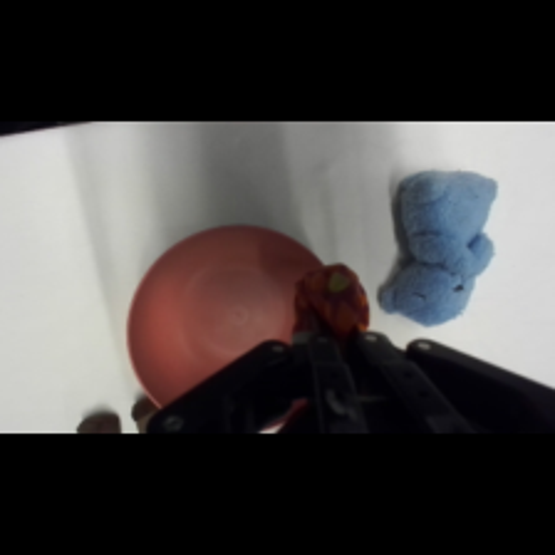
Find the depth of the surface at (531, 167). 32.1 cm
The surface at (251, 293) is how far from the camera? 30.0 cm
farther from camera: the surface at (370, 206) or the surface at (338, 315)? the surface at (370, 206)
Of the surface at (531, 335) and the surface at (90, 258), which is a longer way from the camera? the surface at (531, 335)
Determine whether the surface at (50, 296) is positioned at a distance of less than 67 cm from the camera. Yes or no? yes
